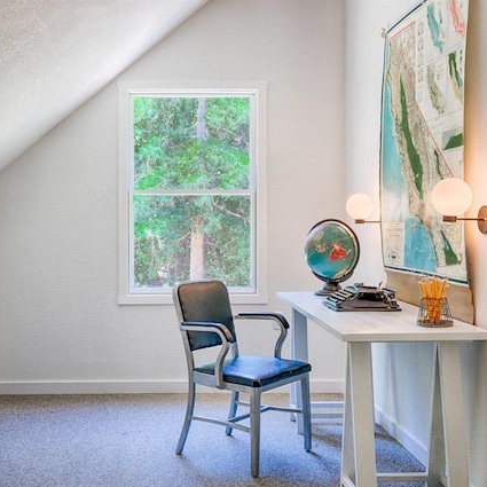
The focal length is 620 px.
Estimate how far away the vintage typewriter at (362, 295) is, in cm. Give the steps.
Opposite edges: (323, 301), (397, 301)
True span: about 36.1 cm
Span in the image = 397 - 323 = 74 px
Distance = focal length * true span / span in the image = 620 * 36.1 / 74 = 302.5 cm
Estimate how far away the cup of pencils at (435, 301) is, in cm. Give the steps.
Opposite edges: (435, 276), (435, 327)
True span: about 20.7 cm
Span in the image = 327 - 276 = 51 px
Distance = focal length * true span / span in the image = 620 * 20.7 / 51 = 251.6 cm
